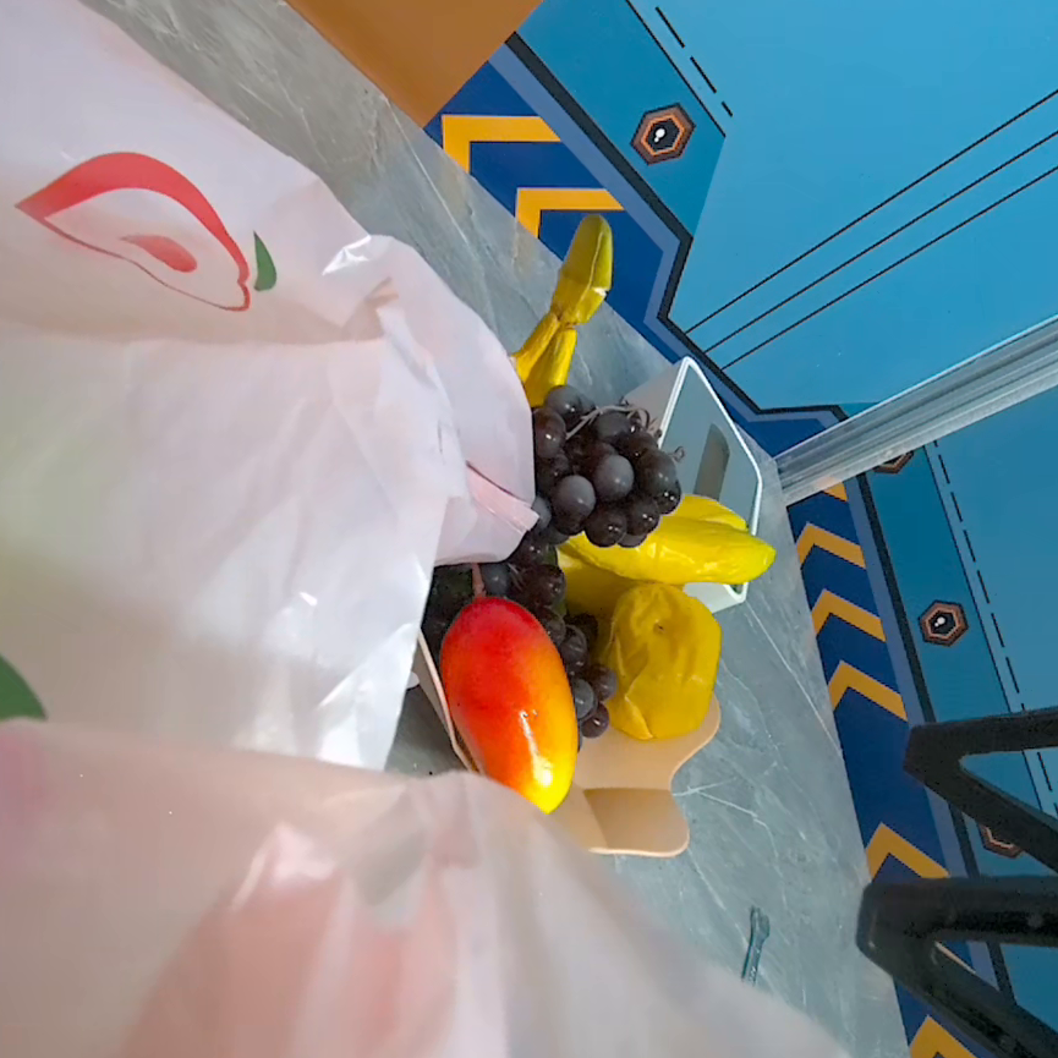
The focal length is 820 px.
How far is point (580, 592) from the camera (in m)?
0.450
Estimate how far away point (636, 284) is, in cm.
74.1
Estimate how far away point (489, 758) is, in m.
0.313
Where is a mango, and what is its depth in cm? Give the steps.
Position in the image: (499, 662)
Edges: (453, 723), (569, 689)
Apparent size = √((569 - 453)² + (723 - 689)²) = 121 px
Actual size ≈ 4.7 cm
Depth = focal length · actual size / apparent size = 820 · 4.7 / 121 = 31.9 cm
